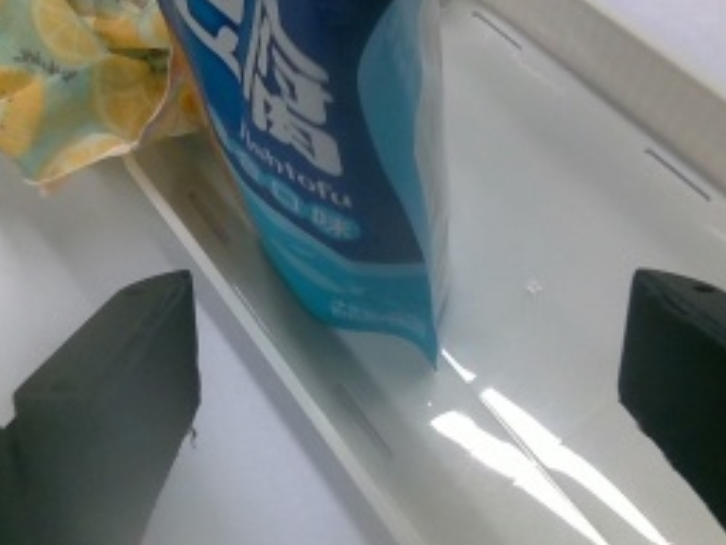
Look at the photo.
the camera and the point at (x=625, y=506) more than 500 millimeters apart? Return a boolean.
false
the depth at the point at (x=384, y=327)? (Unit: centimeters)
23.9 centimeters
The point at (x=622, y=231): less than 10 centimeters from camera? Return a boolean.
false
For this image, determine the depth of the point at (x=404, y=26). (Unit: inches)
4.8 inches
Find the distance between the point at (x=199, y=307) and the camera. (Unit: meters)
0.265 meters
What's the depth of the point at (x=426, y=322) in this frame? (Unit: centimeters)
21.7 centimeters
